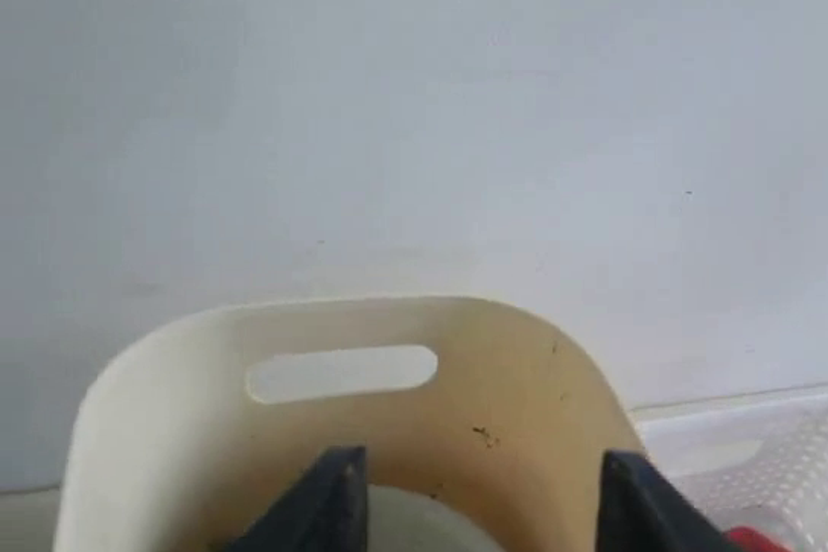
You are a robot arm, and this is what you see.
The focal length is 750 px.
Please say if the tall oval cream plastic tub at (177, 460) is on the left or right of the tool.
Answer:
left
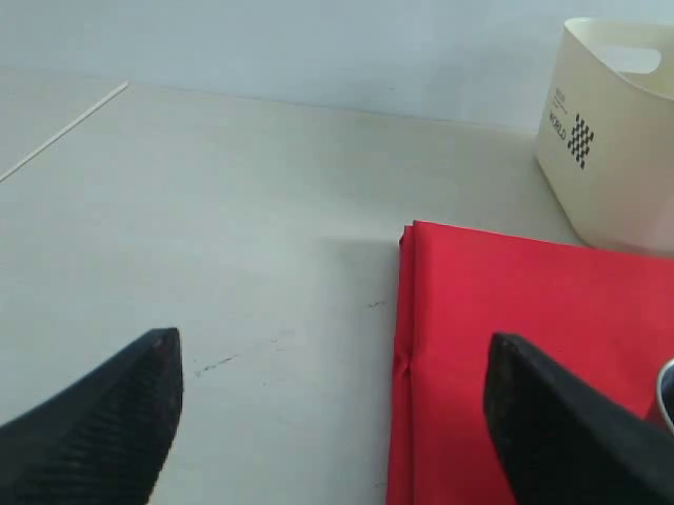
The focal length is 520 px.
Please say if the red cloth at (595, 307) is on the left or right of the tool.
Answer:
right
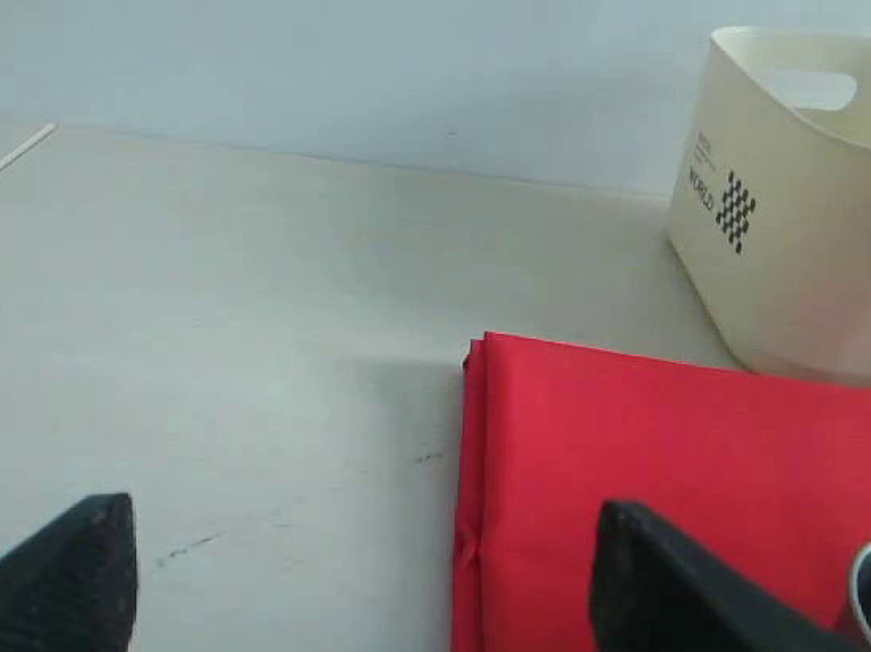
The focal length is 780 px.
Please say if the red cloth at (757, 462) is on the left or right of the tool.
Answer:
right
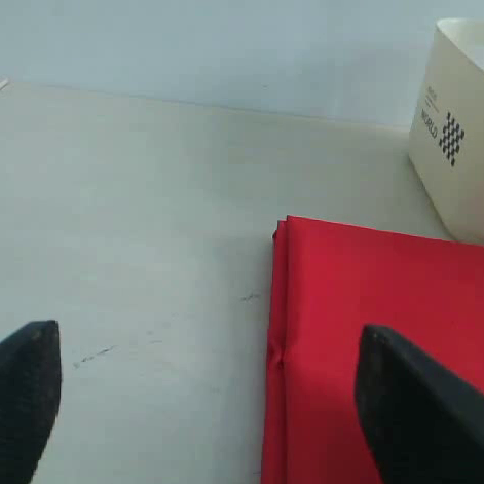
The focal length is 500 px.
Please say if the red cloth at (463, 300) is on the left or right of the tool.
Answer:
right
